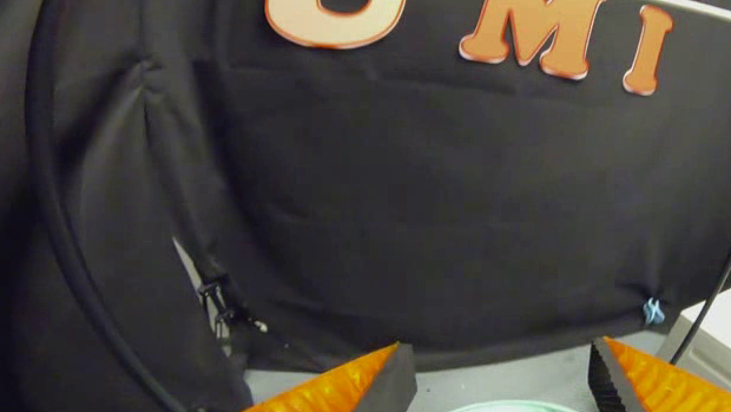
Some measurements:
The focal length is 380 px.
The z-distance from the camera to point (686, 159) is 789 mm.
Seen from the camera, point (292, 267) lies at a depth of 896 mm.
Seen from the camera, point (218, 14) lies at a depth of 657 mm.
